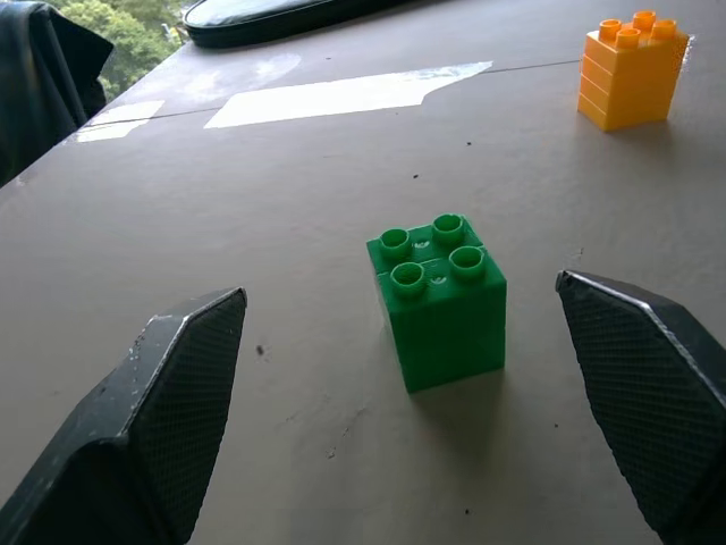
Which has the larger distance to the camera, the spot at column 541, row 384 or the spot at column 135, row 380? spot at column 541, row 384
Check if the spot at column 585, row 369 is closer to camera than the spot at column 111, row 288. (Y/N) Y
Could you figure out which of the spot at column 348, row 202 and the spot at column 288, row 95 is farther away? spot at column 288, row 95
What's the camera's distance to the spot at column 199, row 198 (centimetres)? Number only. 23.9
